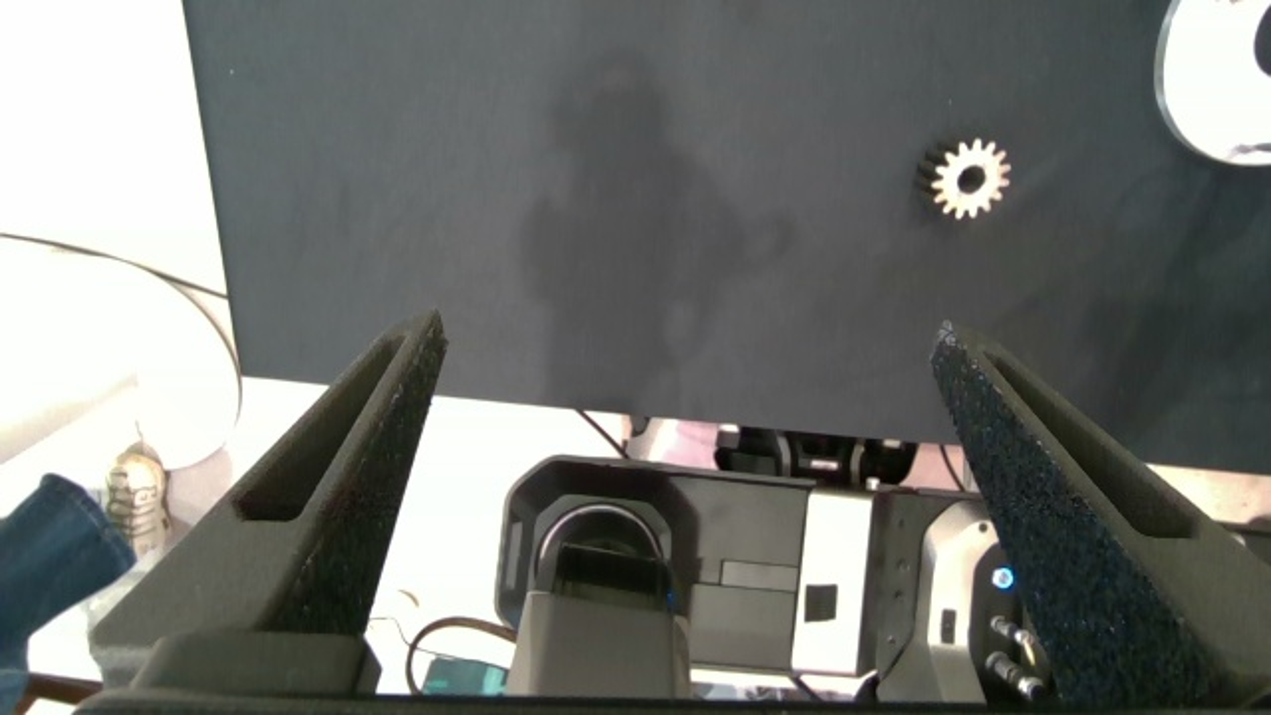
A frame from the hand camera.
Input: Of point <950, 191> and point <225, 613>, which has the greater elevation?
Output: Point <225, 613>
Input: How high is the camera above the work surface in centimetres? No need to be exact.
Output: About 38 centimeters
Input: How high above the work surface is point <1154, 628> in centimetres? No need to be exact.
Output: About 33 centimeters
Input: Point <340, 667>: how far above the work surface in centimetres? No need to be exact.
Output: About 34 centimeters
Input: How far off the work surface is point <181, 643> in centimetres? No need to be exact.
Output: About 33 centimeters
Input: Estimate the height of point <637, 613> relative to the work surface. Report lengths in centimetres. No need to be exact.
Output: About 12 centimeters
